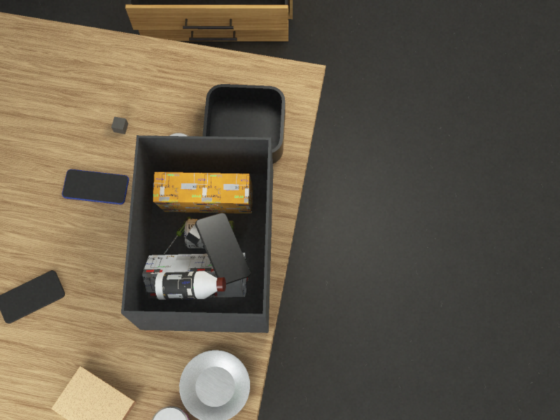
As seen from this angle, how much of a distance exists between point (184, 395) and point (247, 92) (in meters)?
0.751

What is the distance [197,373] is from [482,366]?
1.009 metres

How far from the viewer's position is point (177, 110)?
2.000 meters

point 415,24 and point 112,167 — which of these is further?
point 415,24

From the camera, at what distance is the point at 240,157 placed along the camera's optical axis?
1.842 m

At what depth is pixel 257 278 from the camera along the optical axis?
1860 mm

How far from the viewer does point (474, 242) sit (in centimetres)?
250.5

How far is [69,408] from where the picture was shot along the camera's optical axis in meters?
1.750

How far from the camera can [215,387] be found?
1.784m

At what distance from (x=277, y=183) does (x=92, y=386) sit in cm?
64.5

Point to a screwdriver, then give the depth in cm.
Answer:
(179, 232), 188.5 cm

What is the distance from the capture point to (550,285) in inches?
96.81

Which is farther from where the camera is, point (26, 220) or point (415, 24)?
point (415, 24)

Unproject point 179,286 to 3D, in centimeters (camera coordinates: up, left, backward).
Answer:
(-16.1, 21.1, -164.6)

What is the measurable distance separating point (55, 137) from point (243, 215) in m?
0.525

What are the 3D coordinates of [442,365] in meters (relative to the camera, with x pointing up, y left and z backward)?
(-0.474, -0.497, -2.390)

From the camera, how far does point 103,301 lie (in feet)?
6.078

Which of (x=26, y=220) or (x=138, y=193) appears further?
(x=26, y=220)

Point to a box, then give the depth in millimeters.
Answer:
(92,399), 1756 millimeters
